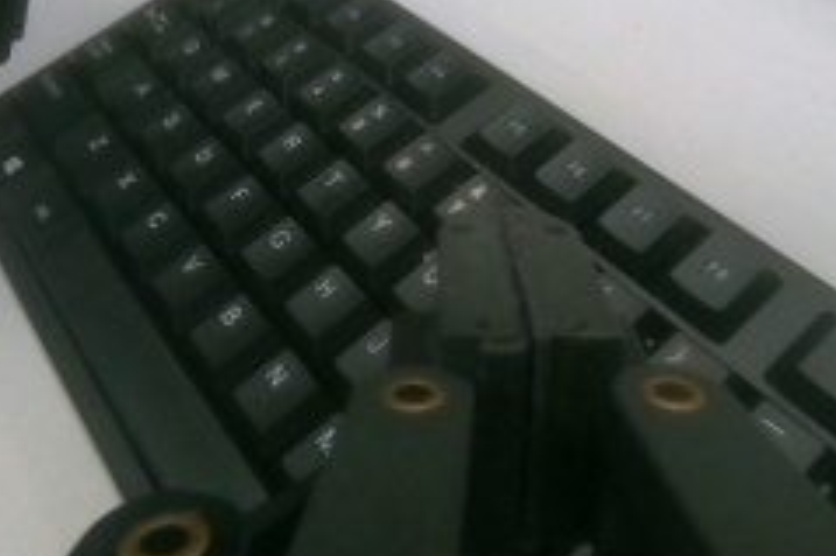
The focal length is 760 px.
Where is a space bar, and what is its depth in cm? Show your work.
Position in the image: (180, 438)
Edges: (108, 405), (176, 361)
Size in the image = √((176 - 108)² + (405 - 361)²) = 81 px
True size ≈ 1.7 cm
Distance = focal length · true size / size in the image = 760 · 1.7 / 81 = 16.0 cm
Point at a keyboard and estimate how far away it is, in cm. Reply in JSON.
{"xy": [215, 176], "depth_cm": 18.7}
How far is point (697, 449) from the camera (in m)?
0.058
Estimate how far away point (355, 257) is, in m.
0.165
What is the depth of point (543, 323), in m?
0.067
